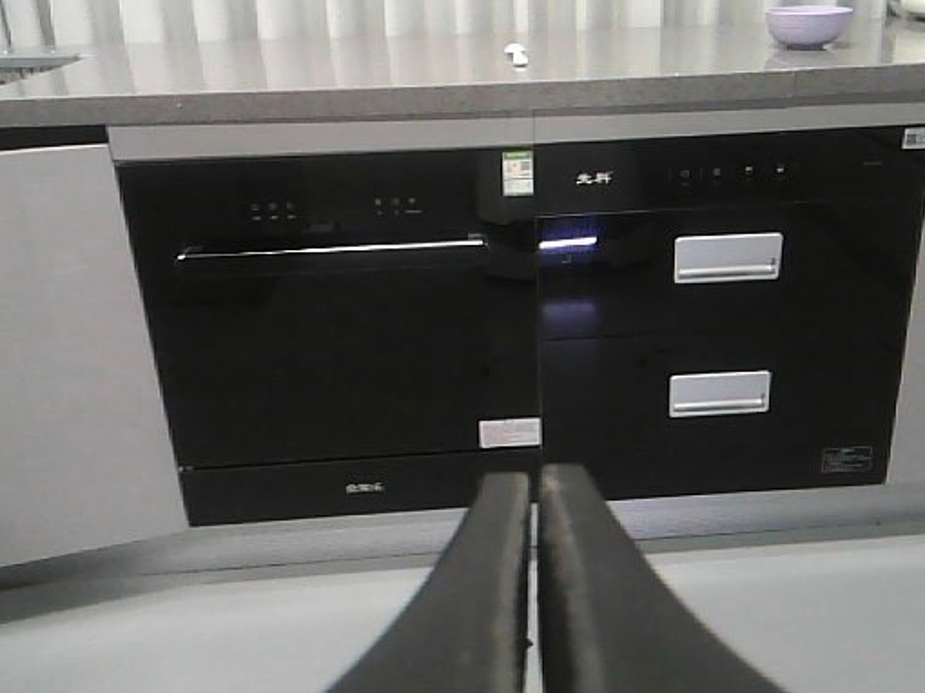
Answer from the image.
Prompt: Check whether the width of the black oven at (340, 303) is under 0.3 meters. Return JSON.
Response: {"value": false}

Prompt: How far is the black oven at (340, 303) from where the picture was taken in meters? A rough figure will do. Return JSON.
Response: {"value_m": 1.3}

